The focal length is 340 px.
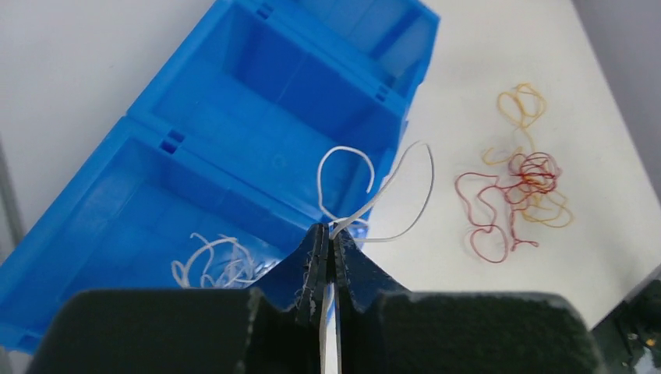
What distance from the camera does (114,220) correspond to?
0.310 meters

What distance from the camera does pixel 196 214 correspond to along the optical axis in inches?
13.40

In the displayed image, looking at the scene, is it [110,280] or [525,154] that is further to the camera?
[525,154]

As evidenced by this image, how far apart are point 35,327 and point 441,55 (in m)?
0.594

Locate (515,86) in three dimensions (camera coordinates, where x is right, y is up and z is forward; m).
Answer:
(0.339, 0.194, 0.631)

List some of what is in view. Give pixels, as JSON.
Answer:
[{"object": "single white wire", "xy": [362, 212]}]

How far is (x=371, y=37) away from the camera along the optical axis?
455mm

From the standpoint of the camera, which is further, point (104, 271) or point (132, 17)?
point (132, 17)

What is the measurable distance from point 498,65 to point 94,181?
654 millimetres

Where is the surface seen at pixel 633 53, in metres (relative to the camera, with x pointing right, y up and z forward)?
(0.690, 0.316, 0.774)

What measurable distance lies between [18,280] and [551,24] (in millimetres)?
963

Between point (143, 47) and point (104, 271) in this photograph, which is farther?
point (143, 47)

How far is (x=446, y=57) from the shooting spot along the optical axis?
0.566 m

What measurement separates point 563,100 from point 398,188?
0.487 m

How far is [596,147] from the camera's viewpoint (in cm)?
70.4

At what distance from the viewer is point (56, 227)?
206 millimetres

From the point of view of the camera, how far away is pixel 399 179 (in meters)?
0.465

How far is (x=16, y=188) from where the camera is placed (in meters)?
0.288
